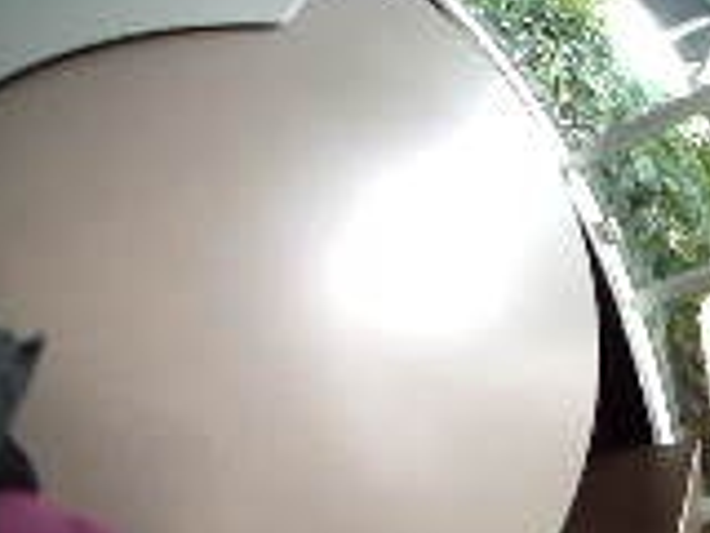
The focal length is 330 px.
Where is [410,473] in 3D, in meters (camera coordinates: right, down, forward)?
(0.028, 0.109, 0.153)

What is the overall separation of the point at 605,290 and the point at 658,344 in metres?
0.546

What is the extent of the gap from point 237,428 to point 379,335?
0.305 feet

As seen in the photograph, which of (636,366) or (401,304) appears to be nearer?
(401,304)

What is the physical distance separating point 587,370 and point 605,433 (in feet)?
3.885

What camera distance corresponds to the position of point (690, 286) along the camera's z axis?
0.963 m

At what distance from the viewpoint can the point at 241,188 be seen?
0.189 metres

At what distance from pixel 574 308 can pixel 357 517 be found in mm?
363

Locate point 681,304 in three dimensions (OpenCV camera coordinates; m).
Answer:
(1.408, 0.079, 1.045)

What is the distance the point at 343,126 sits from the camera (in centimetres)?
27.4

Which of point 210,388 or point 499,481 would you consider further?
point 499,481

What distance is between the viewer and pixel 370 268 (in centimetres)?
20.8

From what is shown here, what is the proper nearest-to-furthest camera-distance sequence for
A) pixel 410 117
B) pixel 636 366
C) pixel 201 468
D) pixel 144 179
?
pixel 201 468, pixel 144 179, pixel 410 117, pixel 636 366

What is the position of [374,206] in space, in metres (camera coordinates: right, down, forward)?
(0.014, -0.043, 0.243)

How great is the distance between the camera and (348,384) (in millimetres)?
162

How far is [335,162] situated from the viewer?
0.801 ft

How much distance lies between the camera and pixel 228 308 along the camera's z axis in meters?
0.149

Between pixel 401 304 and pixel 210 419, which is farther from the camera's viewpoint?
pixel 401 304

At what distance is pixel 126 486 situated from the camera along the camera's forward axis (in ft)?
0.300

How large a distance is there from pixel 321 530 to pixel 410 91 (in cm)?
41.7

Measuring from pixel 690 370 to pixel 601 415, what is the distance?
21.34 inches

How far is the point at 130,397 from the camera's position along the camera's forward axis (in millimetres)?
109

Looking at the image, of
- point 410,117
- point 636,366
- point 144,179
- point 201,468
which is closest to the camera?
point 201,468
